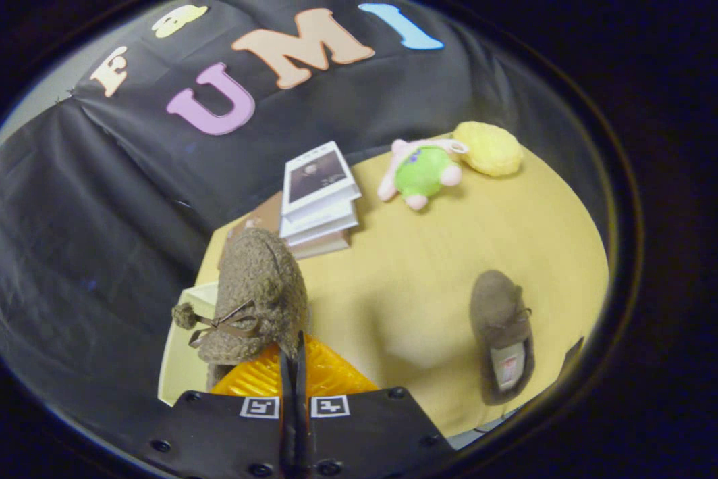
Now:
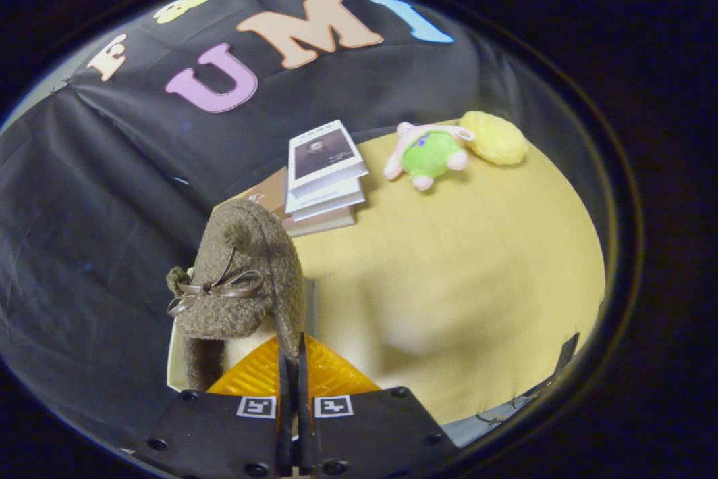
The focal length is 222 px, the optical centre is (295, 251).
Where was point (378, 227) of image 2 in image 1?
[372, 250]
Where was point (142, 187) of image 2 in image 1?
[143, 208]
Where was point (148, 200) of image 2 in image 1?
[149, 222]
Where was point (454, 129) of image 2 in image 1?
[447, 143]
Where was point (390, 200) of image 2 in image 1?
[384, 222]
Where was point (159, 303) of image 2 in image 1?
[159, 323]
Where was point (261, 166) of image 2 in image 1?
[259, 190]
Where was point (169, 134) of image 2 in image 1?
[170, 157]
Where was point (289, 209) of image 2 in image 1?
[283, 234]
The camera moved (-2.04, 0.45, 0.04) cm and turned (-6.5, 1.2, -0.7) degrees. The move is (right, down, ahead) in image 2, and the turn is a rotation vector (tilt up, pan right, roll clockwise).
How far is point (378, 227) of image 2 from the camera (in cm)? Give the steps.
Match in image 1: (372, 250)
Lens distortion: small
Corrected for the turn = (372, 250) rotated by (6.5, -1.2, 0.7) degrees = (367, 226)
Disparity in x = 367 - 378 = -11 px
Pixels from centre = 367 - 295 = 72 px
Depth = (focal length * move right - pixels from centre * move ahead) / disparity = (222 * (-2.04) - 72 * 0.04) / (-11) = (-452.88 - 2.88) / (-11) = -455.76 / (-11) = 41.4 cm
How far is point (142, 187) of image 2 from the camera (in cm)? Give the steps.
Match in image 1: (143, 208)
Lens distortion: too large to triangulate
Depth by eye: about 74.9 cm
